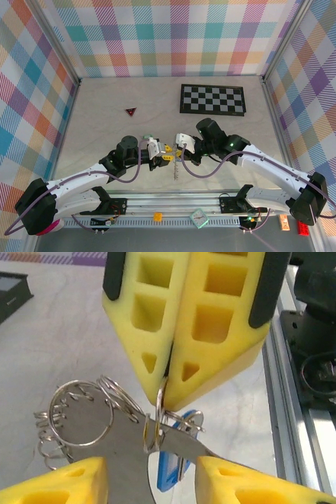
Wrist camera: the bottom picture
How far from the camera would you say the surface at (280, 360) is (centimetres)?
40.5 centimetres
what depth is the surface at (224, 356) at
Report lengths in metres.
0.083 metres
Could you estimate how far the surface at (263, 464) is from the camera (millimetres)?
297 millimetres
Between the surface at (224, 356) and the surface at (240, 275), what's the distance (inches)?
0.9 inches
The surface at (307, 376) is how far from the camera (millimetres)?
369 millimetres
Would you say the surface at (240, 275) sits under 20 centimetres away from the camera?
yes
